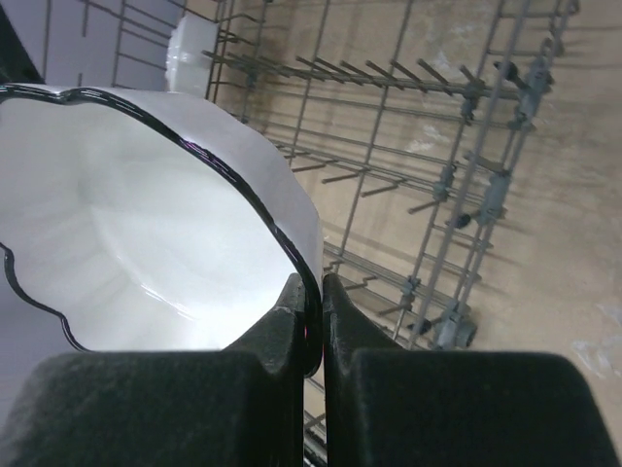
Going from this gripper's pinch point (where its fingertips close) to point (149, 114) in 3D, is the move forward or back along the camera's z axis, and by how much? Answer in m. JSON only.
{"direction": "back", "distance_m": 0.051}

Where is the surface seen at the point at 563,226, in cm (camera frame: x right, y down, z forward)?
(20.7, -1.0, 31.9)

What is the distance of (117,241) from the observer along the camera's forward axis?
182 millimetres

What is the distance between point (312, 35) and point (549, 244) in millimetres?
377

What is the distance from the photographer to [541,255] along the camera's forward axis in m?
0.33

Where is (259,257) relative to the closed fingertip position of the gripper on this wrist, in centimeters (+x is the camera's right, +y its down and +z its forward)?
(-2.4, -0.8, 2.0)

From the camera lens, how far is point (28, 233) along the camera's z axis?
157 millimetres

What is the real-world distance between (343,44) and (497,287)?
0.33 metres

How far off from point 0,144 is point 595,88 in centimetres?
38.6

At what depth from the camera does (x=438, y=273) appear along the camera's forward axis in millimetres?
383

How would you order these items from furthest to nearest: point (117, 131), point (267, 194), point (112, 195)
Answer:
1. point (112, 195)
2. point (117, 131)
3. point (267, 194)

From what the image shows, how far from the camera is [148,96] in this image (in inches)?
4.29

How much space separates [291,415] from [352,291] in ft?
1.30

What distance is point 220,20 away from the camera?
23.60 inches

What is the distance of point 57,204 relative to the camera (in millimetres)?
159

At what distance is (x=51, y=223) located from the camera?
0.16 m

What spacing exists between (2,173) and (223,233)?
82mm

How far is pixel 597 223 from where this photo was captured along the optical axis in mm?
304

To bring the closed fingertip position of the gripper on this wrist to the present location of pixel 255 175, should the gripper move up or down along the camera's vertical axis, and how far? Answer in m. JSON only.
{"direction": "up", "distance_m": 0.034}

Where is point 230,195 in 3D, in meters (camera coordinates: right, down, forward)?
(-0.036, -0.018, 0.159)

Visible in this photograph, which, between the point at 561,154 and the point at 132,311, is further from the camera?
the point at 561,154

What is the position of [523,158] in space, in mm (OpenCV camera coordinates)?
(184, -72, 338)

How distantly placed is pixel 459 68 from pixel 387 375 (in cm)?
40.5

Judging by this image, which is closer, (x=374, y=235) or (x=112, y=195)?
(x=112, y=195)

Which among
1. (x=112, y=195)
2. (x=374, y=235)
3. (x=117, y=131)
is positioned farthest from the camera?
(x=374, y=235)

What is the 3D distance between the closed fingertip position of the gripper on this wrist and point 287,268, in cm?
1.9

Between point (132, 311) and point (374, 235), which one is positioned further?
point (374, 235)
